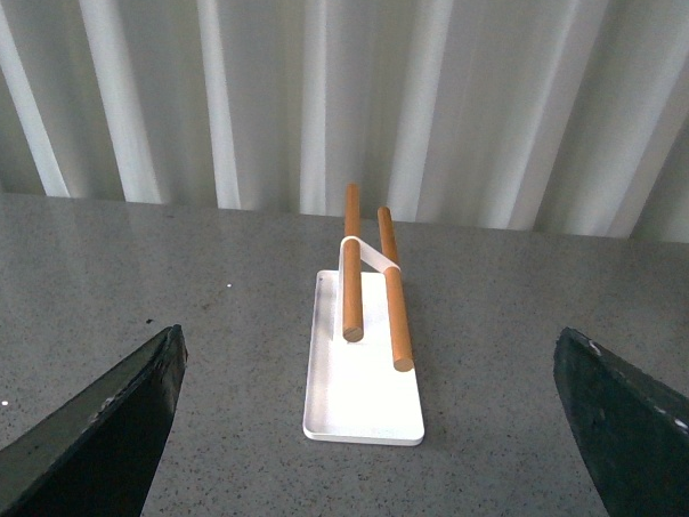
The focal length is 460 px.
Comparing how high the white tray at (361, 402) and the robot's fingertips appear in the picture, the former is lower.
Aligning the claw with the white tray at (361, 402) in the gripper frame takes 3 cm to the right and 26 cm down.
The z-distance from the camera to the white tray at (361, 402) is 42 cm.
